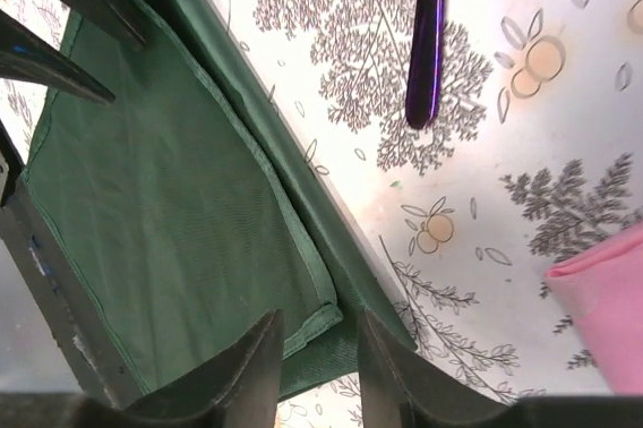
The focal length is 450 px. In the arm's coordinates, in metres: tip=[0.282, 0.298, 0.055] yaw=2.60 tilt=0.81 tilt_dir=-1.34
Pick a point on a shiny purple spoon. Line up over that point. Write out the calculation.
Shiny purple spoon: at (427, 49)
Going straight down, the gripper lands at: (373, 288)
Gap right in the picture ≈ 0.017 m
Gap up in the picture ≈ 0.085 m
Picture right, in the arm's axes = (cos(yaw), sin(yaw)) = (cos(2.60), sin(2.60)) = (-0.857, 0.516)
Picture up, in the arm's axes = (-sin(yaw), cos(yaw)) = (-0.516, -0.857)
Move = gap right × picture right + gap up × picture up = 0.017 × (-0.857, 0.516) + 0.085 × (-0.516, -0.857) = (-0.058, -0.064) m
Goal = tip + move = (0.282, 0.298) + (-0.058, -0.064) = (0.224, 0.234) m
Length of the move = √((-0.058)² + (-0.064)²) = 0.086 m
Already lined up (within 0.02 m)? 0.086 ≥ 0.02, so no
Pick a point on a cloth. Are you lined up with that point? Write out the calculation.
Cloth: at (620, 291)
Going straight down, the gripper lands at: (373, 288)
Gap right in the picture ≈ 0.081 m
Gap up in the picture ≈ 0.021 m
Picture right, in the arm's axes = (cos(yaw), sin(yaw)) = (cos(2.60), sin(2.60)) = (-0.857, 0.516)
Picture up, in the arm's axes = (-sin(yaw), cos(yaw)) = (-0.516, -0.857)
Move = gap right × picture right + gap up × picture up = 0.081 × (-0.857, 0.516) + 0.021 × (-0.516, -0.857) = (-0.080, 0.024) m
Goal = tip + move = (0.282, 0.298) + (-0.080, 0.024) = (0.202, 0.322) m
Length of the move = √((-0.080)² + 0.024²) = 0.084 m
Lined up (within 0.02 m)? 0.084 ≥ 0.02, so no
